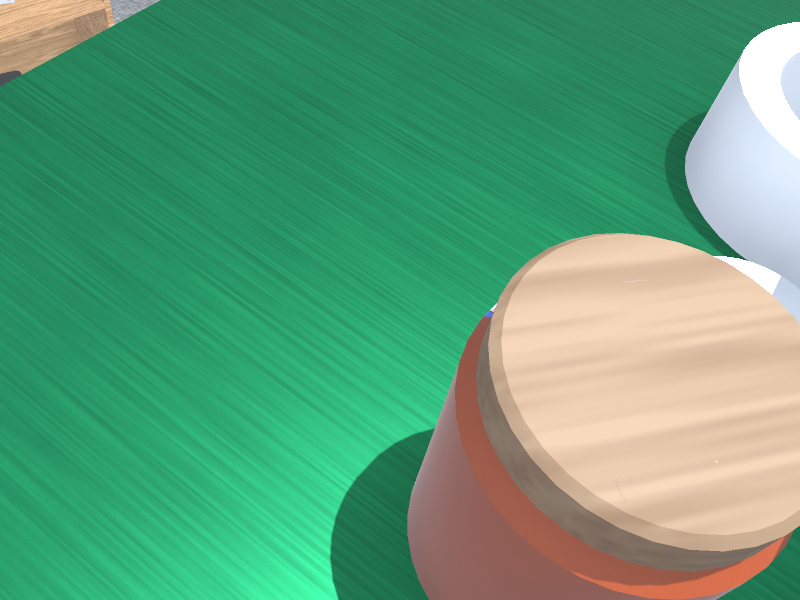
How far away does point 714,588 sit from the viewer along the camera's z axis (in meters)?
0.14

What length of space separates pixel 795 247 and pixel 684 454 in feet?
0.60

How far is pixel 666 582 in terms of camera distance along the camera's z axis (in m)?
0.14

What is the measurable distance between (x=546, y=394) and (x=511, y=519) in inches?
0.99

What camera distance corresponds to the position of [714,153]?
0.982ft

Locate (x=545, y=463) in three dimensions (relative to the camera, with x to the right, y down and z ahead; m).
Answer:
(0.025, 0.028, 0.130)

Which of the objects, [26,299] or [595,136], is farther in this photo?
[595,136]

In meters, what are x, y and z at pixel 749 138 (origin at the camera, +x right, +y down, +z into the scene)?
(0.127, -0.059, 0.278)

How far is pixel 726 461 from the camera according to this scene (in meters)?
0.13

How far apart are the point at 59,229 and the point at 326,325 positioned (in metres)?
0.10

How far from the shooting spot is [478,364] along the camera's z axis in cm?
15.2

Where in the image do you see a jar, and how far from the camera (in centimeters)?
(614, 433), 13.3 centimeters

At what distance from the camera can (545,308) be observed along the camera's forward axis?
0.484 feet

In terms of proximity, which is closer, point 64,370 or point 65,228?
point 64,370

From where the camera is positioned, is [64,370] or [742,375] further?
[64,370]

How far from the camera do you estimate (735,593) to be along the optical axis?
22.0cm

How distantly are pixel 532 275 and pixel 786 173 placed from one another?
16.4 centimetres

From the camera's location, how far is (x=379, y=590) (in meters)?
0.21
